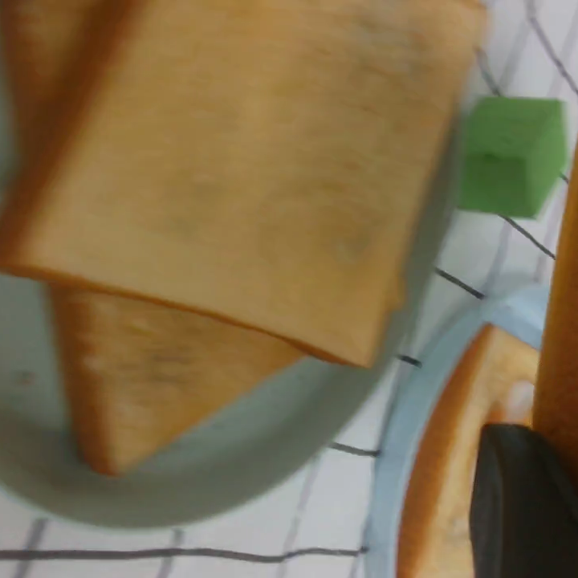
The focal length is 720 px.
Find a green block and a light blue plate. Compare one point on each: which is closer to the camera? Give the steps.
Green block: pixel (517, 153), depth: about 27.0 cm
Light blue plate: pixel (514, 311), depth: about 34.3 cm
Compare the depths: 27.0 < 34.3
Closer: green block
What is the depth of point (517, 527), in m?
0.085
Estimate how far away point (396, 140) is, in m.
0.192
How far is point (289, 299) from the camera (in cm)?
17.7
